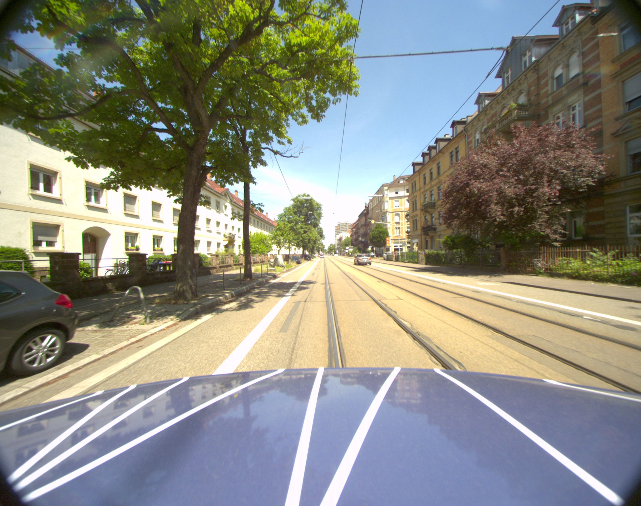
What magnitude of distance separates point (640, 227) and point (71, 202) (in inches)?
1333

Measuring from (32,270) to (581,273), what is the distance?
72.3ft

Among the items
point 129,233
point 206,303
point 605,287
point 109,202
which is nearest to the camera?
point 206,303

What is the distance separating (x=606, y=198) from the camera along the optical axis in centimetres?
1350

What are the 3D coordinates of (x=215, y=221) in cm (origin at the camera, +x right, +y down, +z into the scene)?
(-1460, -473, 3080)

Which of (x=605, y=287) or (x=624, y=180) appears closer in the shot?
(x=605, y=287)

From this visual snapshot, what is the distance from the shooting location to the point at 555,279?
10829 millimetres

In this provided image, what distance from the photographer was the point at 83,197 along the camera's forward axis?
14.0 meters

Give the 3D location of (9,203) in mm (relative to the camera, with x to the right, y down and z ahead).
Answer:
(-14813, -2465, 10680)

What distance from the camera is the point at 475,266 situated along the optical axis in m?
16.8

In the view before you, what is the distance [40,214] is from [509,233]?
25.9 metres

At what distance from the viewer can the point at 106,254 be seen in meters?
15.6

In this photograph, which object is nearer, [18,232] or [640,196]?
[18,232]

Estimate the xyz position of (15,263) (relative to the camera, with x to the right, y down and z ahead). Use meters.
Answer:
(-10.54, 0.27, 7.75)

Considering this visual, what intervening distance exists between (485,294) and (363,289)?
4.61m

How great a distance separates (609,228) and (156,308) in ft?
77.0

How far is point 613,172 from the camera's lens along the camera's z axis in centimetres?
1325

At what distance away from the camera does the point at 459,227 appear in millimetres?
15368

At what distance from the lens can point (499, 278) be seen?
1248cm

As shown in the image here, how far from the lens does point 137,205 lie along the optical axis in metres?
18.0

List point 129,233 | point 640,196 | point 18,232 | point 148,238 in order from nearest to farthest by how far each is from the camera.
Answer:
point 18,232 → point 640,196 → point 129,233 → point 148,238

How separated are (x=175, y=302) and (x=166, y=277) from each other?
6815 millimetres

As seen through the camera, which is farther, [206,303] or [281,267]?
[281,267]
